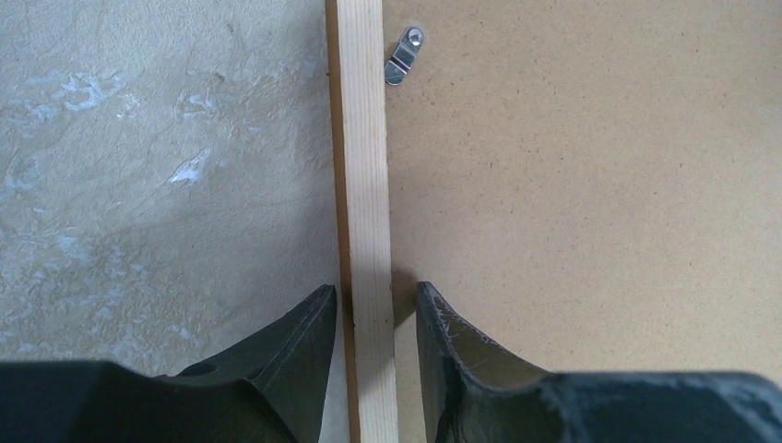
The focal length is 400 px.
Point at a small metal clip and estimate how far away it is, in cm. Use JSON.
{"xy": [411, 41], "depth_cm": 14.4}
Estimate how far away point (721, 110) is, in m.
0.197
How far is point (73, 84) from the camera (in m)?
0.119
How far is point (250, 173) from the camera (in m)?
0.139
